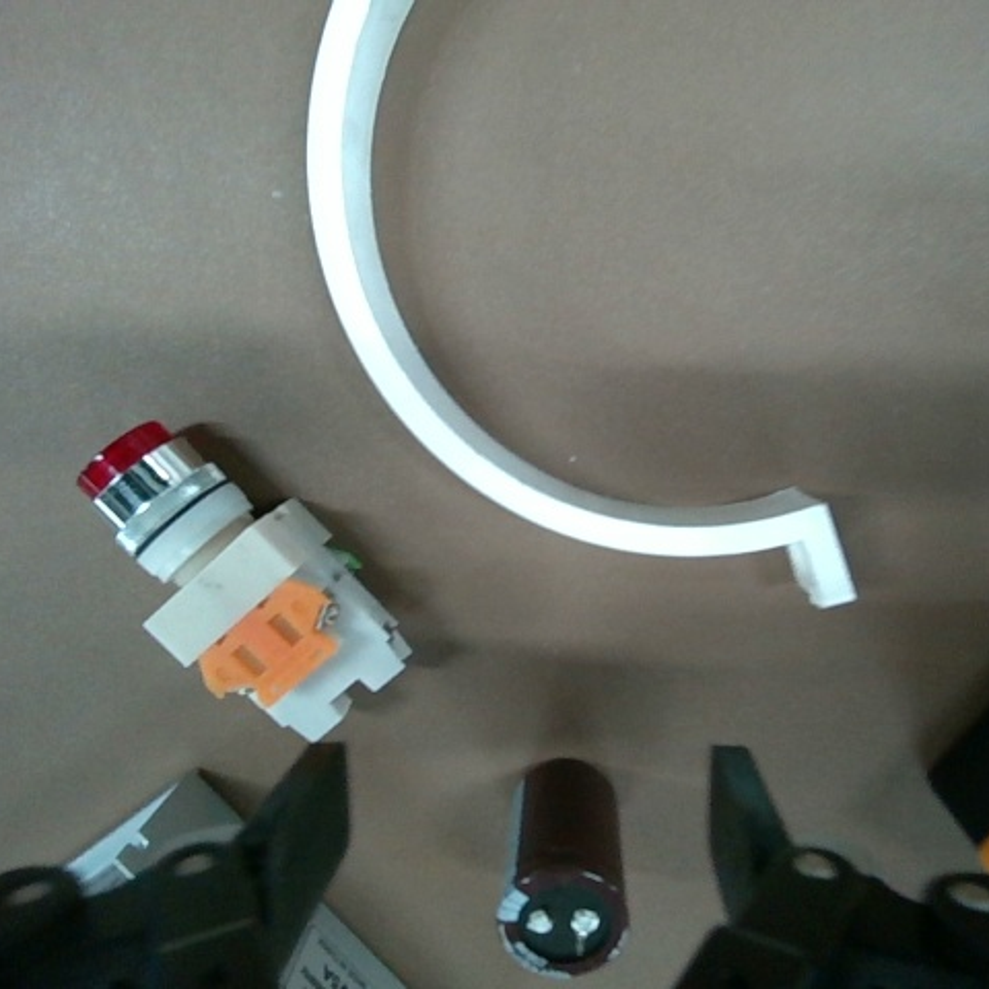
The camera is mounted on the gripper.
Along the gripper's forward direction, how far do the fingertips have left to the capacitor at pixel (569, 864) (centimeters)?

1.4 cm

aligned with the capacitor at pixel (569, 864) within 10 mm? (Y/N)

N

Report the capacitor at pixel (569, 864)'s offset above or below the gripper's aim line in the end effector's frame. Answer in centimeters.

down: 2.1 cm

